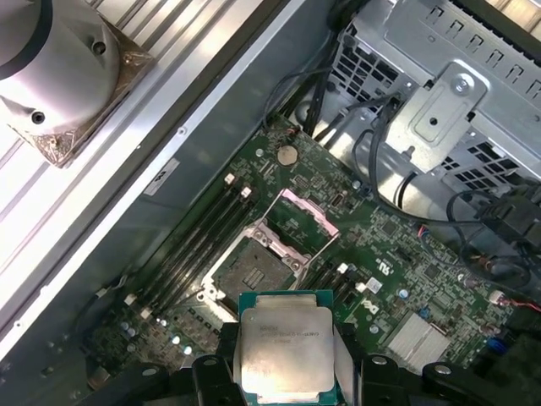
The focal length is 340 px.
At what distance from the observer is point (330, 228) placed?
0.33 metres

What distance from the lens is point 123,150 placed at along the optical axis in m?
0.36

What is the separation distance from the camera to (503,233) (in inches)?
10.56

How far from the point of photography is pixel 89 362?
0.31 m

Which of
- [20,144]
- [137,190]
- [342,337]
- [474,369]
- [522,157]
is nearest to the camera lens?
[342,337]

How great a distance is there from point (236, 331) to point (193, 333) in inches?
7.86

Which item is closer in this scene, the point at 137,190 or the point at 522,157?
the point at 137,190

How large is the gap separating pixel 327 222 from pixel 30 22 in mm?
294

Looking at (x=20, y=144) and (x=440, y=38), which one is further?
(x=20, y=144)

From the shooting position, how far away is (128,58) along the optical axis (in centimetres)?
35.9

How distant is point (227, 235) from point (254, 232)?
2.6 centimetres

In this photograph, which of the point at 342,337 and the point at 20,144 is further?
the point at 20,144

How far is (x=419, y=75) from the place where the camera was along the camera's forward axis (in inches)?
10.12

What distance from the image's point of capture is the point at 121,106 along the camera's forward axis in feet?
1.20

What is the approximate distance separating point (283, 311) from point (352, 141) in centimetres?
24.0

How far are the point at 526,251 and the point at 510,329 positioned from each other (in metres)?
0.10

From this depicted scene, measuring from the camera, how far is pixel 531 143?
25.0cm

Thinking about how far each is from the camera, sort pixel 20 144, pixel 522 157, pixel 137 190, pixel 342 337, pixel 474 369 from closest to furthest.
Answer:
1. pixel 342 337
2. pixel 137 190
3. pixel 522 157
4. pixel 474 369
5. pixel 20 144

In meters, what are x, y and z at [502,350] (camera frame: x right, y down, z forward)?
(0.218, 0.134, 0.308)

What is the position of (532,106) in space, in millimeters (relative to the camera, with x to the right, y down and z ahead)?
(201, -76, 252)

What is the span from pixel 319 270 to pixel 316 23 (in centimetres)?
21.5

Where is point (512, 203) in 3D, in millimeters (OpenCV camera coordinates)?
(187, -3, 255)

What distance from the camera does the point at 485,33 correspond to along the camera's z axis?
256mm
